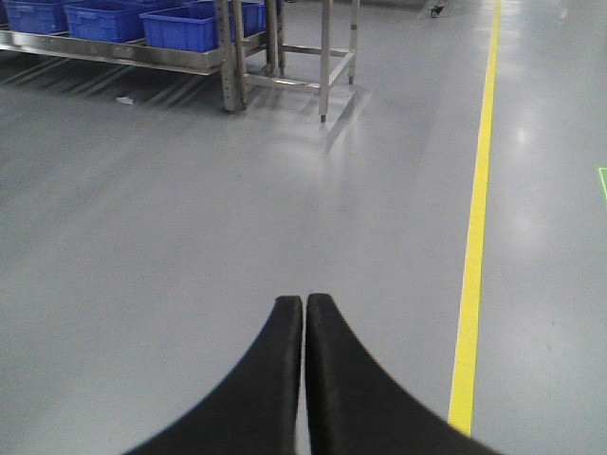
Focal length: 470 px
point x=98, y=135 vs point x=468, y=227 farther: point x=98, y=135
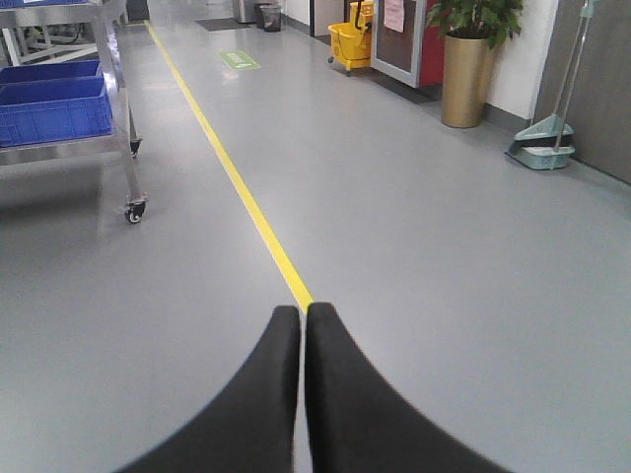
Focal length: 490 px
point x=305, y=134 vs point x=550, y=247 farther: point x=305, y=134
